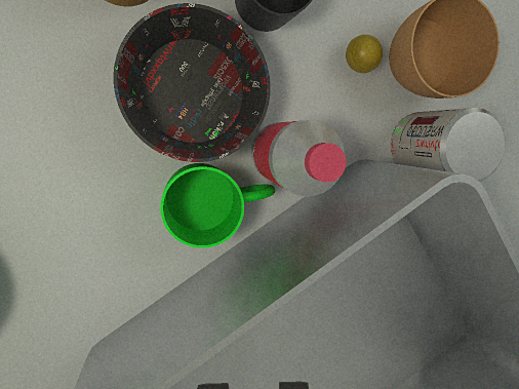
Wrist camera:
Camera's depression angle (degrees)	77°
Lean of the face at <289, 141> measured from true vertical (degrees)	32°
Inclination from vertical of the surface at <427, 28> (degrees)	90°
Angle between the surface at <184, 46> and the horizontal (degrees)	0°
